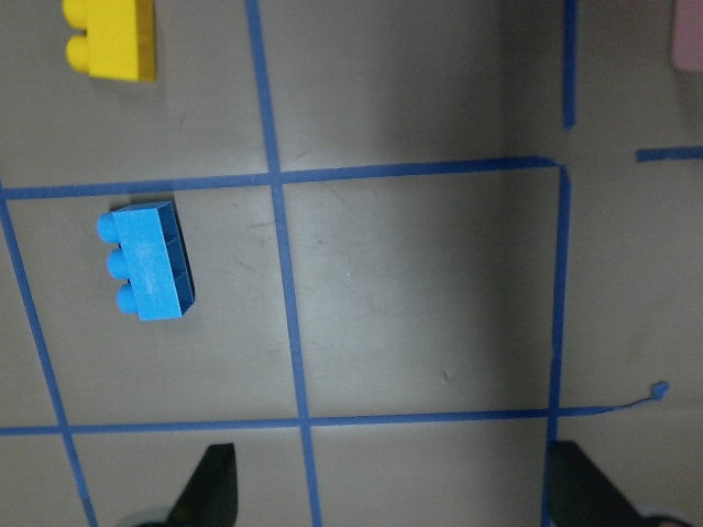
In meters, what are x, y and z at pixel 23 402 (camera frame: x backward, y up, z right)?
(-0.500, -0.136, -0.321)

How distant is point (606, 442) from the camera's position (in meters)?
0.50

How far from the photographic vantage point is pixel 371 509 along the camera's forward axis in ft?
1.74

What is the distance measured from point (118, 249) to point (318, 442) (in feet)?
0.86

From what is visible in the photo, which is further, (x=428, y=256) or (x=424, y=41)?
(x=428, y=256)

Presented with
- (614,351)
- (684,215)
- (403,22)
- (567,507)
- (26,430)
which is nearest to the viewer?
(567,507)

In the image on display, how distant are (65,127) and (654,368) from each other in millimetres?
559

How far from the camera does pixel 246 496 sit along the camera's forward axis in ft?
1.73

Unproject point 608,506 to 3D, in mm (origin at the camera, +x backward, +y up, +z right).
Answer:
(-110, -53, 56)

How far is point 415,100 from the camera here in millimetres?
405

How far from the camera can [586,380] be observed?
1.566ft

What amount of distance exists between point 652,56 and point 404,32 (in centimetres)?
19.3

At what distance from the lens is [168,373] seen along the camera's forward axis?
486 mm

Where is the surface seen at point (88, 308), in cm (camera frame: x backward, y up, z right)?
(-46.7, -4.1, -24.0)

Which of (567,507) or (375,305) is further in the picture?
(375,305)

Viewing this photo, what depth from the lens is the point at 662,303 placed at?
17.78 inches

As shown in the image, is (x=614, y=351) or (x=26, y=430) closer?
(x=614, y=351)

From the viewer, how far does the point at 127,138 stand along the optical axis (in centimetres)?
41.9

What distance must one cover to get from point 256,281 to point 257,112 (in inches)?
5.67

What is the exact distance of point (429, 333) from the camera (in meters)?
0.47

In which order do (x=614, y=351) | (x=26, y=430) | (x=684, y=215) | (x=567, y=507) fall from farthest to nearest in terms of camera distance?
(x=26, y=430) > (x=614, y=351) > (x=684, y=215) > (x=567, y=507)

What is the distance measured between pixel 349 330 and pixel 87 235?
0.24 metres

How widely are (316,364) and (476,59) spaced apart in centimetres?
29.7
